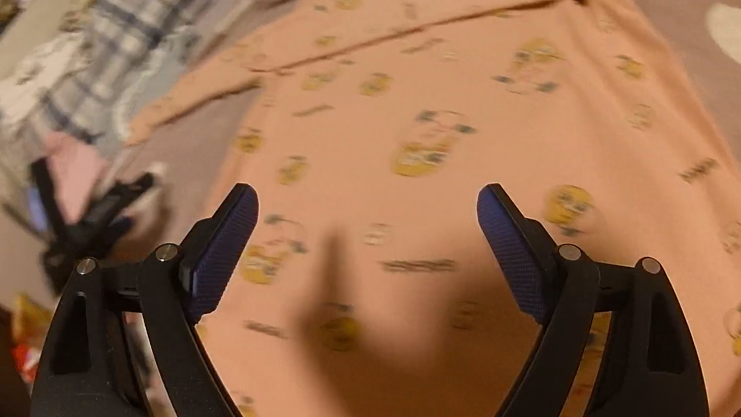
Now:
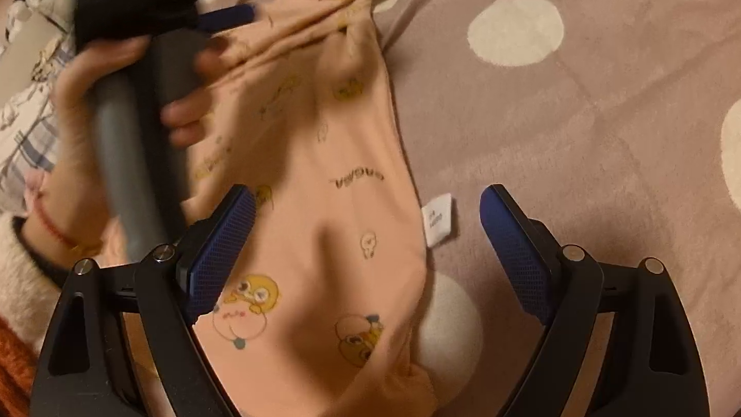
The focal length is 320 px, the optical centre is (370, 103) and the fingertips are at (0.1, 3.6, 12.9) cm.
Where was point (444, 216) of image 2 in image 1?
out of view
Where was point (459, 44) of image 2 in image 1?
[709, 40]
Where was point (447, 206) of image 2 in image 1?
out of view
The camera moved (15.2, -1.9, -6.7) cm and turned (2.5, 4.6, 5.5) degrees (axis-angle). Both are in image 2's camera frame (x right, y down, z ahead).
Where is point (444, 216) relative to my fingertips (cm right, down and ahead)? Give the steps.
Same point in image 1: out of view, so can't triangulate
Depth ~ 12.3 cm
Right of the camera ~ 3.0 cm
Down from the camera ~ 4.6 cm
Offset = (right, down, depth) - fingertips = (3.0, 4.6, 12.3) - (0.1, 3.6, 12.9) = (2.9, 1.0, -0.6) cm
Would closing now pinch that exact spot? maybe
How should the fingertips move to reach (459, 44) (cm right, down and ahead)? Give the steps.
Same point in image 1: (709, 40)
Lens distortion: too large to triangulate
Depth ~ 19.9 cm
Right of the camera ~ 5.8 cm
Down from the camera ~ -3.8 cm
Offset = (right, down, depth) - fingertips = (5.8, -3.8, 19.9) - (0.1, 3.6, 12.9) = (5.7, -7.4, 7.0) cm
Would closing now pinch that exact spot? no
